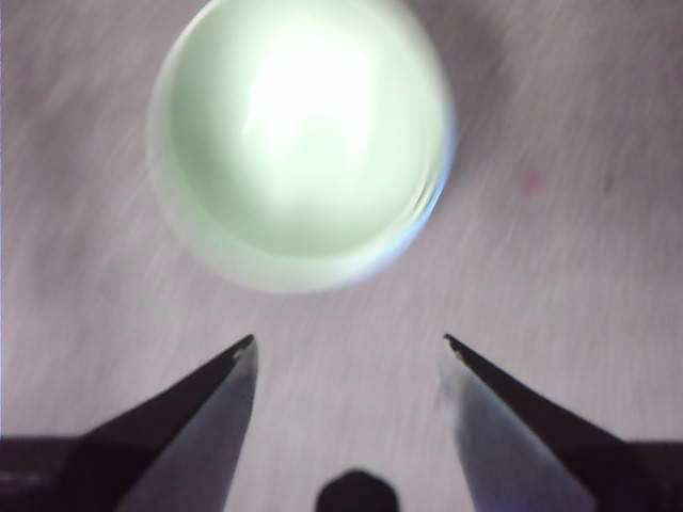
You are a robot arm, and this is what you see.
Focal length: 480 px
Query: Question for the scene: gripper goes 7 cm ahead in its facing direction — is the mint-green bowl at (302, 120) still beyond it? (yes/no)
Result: Yes.
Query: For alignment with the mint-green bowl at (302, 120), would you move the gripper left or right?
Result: Easy: left.
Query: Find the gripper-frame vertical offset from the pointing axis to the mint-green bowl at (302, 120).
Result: Move 4.6 cm up.
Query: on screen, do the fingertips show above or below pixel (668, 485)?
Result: The fingertips appear above pixel (668, 485) in the frame.
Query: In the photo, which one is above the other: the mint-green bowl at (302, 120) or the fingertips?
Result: The mint-green bowl at (302, 120) appears above the fingertips in the photo.
